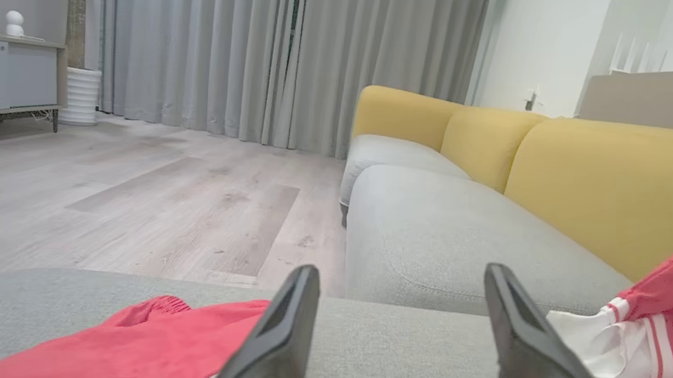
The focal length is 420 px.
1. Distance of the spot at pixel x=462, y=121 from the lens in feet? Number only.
7.9
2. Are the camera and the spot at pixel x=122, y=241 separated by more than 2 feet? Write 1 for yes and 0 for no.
1
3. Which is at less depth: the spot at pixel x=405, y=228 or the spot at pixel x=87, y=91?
spot at pixel x=405, y=228
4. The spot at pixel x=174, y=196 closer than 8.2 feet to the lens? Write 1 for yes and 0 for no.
1
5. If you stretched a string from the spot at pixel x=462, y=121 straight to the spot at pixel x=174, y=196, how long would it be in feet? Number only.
5.2
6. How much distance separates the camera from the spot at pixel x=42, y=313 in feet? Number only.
1.2
